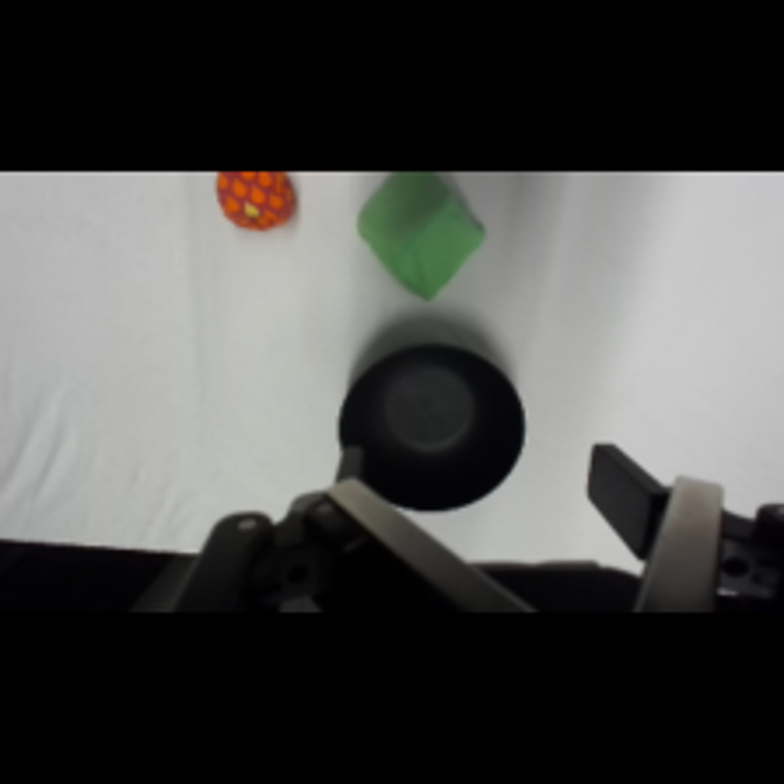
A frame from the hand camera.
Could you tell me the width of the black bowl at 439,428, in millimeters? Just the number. 178
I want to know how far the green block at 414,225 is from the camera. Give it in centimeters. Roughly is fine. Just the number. 36
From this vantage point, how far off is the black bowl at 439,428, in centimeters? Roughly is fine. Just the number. 46
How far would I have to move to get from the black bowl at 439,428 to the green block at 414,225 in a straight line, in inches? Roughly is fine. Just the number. 8
